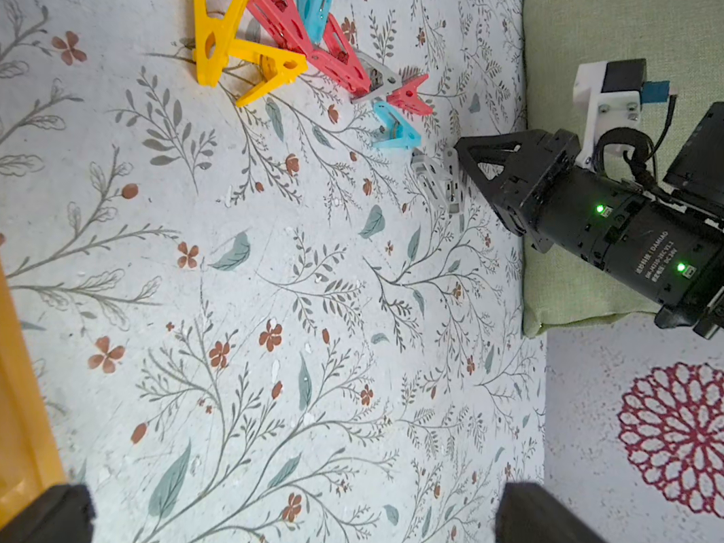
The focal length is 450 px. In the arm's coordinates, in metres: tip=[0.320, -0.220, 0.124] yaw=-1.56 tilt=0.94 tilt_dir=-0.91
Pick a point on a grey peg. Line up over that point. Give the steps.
Grey peg: at (438, 178)
Where the gripper would land: (73, 398)
Offset right in the picture ≈ 0.309 m
Offset up in the picture ≈ 0.123 m
Picture right, in the arm's axes = (cos(yaw), sin(yaw)) = (cos(-1.56), sin(-1.56)) = (0.011, -1.000)
Picture up, in the arm's axes = (-sin(yaw), cos(yaw)) = (1.000, 0.011)
Move = offset right × picture right + offset up × picture up = 0.309 × (0.011, -1.000) + 0.123 × (1.000, 0.011) = (0.126, -0.308) m
New position = tip + move = (0.320, -0.220) + (0.126, -0.308) = (0.446, -0.528) m
Distance to move = √(0.126² + (-0.308)²) = 0.333 m
Lined up to begin with (within 0.02 m)? 0.333 ≥ 0.02, so no
